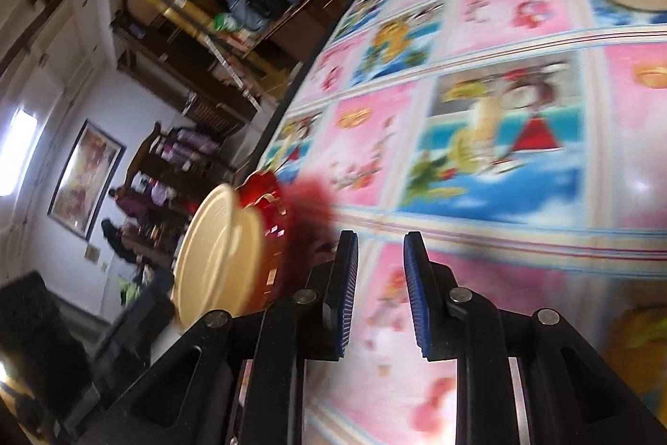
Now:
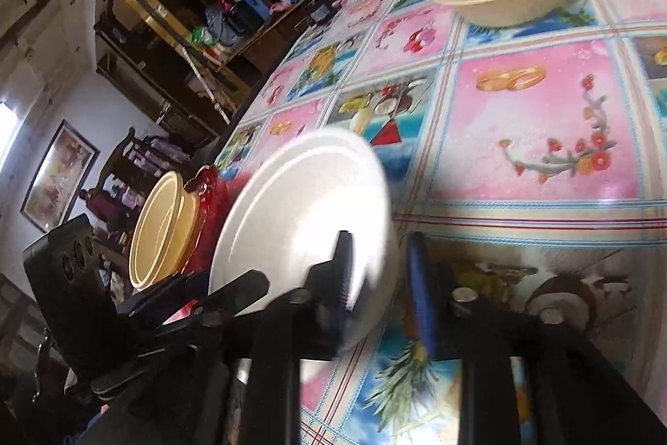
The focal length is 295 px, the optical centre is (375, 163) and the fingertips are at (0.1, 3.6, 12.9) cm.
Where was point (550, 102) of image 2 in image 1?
out of view
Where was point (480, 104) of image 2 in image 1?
[646, 104]
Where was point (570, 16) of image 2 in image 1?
out of view
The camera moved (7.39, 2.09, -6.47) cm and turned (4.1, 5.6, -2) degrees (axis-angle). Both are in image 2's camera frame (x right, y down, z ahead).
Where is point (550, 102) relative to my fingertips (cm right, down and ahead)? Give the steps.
In image 1: out of view, so can't triangulate
Depth ≈ 16.0 cm
Right of the camera ≈ 11.1 cm
Down from the camera ≈ -3.9 cm
From the fingertips = (right, down, depth) - fingertips = (11.1, -3.9, 16.0) - (0.1, 3.6, 12.9) = (11.0, -7.5, 3.1) cm
Between the fingers? no
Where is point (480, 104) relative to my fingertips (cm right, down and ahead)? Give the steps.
In image 1: (646, 104)
Lens distortion: too large to triangulate
Depth ≈ 19.5 cm
Right of the camera ≈ 7.3 cm
Down from the camera ≈ -4.1 cm
From the fingertips = (right, down, depth) - fingertips = (7.3, -4.1, 19.5) - (0.1, 3.6, 12.9) = (7.2, -7.7, 6.6) cm
Between the fingers? no
